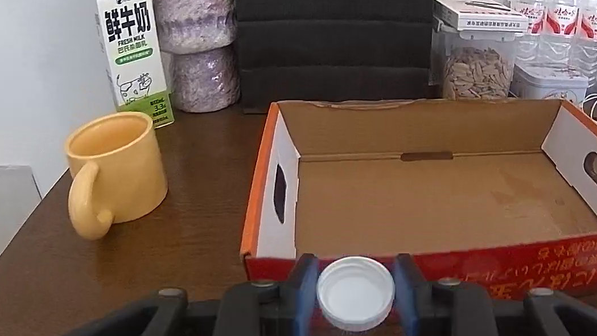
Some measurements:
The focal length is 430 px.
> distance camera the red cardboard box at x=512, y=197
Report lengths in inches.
16
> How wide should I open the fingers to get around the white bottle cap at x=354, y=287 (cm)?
2
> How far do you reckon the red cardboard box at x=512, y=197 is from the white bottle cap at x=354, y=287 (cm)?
32
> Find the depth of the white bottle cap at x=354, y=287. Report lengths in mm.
117
